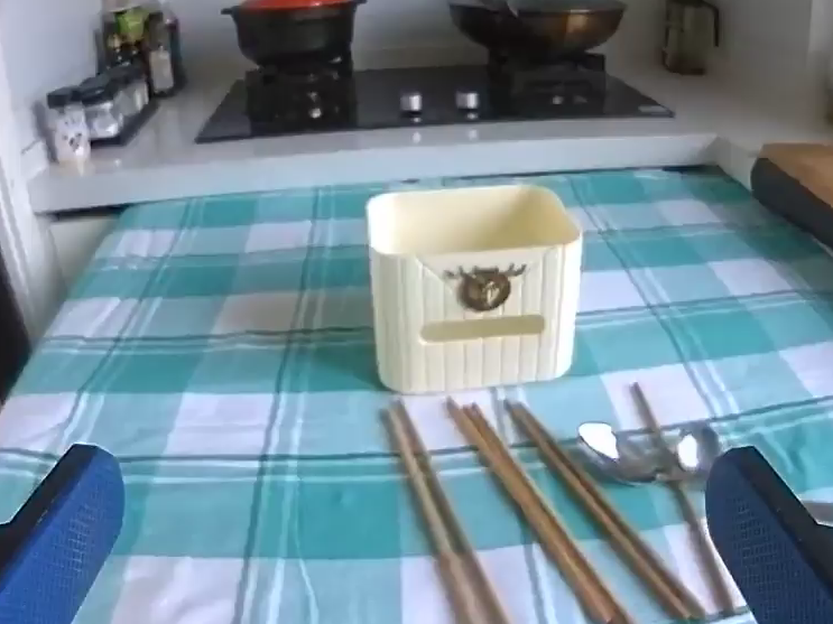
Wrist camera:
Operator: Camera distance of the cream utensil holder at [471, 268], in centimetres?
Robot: It's about 50.0 centimetres away.
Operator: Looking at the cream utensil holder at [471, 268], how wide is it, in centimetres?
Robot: It's about 15.8 centimetres across.
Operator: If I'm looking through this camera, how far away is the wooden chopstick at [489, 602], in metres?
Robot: Looks like 0.365 metres.
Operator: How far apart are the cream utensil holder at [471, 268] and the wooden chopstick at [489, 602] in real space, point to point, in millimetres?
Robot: roughly 235 millimetres
